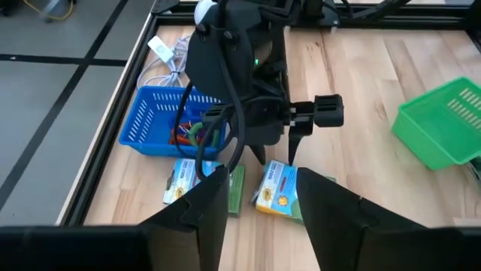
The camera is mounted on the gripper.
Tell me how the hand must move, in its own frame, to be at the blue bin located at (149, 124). Left 173mm; down 67mm; forward 307mm.
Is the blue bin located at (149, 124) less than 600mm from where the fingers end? Yep.
